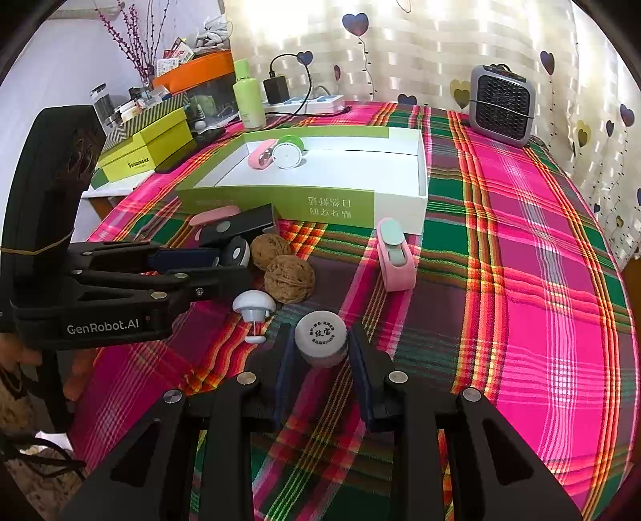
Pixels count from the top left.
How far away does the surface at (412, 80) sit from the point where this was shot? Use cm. ~41.3 cm
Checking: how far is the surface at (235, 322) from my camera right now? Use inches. ~5.9 in
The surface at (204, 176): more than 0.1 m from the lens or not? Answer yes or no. Yes
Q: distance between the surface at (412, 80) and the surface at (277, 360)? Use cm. ~61.2 cm
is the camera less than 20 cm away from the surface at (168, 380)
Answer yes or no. Yes
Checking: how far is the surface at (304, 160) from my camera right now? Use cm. ~28.0 cm
